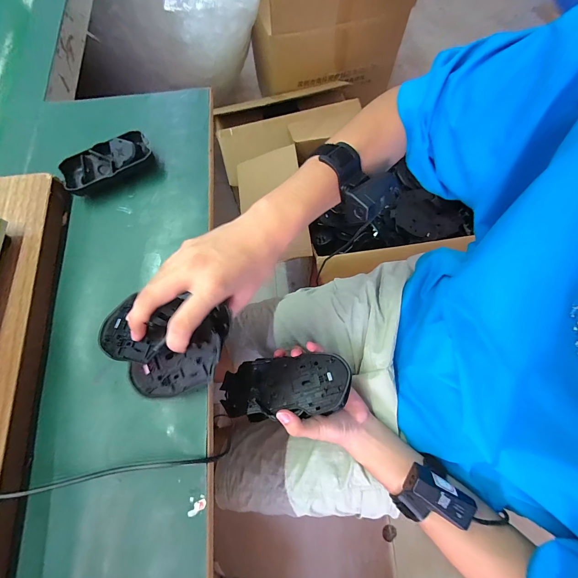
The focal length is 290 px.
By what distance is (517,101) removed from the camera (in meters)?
0.256

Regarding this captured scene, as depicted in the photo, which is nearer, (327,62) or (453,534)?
(453,534)

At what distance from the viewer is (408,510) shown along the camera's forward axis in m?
0.350

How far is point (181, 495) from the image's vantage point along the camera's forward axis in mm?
282

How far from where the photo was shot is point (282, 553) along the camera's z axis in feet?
2.792

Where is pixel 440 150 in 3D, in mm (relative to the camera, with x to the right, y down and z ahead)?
(166, -152, 319)

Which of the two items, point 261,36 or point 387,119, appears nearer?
point 387,119

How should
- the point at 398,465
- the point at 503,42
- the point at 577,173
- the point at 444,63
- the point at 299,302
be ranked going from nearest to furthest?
1. the point at 577,173
2. the point at 503,42
3. the point at 444,63
4. the point at 398,465
5. the point at 299,302

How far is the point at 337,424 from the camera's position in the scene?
36.6 cm

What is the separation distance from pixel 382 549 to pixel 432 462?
2.332ft

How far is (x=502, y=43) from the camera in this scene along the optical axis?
273mm

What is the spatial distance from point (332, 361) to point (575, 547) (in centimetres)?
28.5

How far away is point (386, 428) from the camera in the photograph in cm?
40.0

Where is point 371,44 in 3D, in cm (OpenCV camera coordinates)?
(31.8, -94.8, 113.0)

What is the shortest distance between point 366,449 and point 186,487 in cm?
22.0

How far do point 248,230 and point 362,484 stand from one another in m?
0.369

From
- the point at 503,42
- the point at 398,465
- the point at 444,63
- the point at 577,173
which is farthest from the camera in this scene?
the point at 398,465

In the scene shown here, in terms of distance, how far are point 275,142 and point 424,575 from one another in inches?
54.42

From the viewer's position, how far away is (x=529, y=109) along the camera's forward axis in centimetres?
25.2

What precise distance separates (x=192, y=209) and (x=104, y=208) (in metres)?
0.114

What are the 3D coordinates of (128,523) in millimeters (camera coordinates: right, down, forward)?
(-153, 224, 278)

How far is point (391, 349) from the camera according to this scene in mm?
408

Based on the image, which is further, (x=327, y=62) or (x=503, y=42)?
(x=327, y=62)
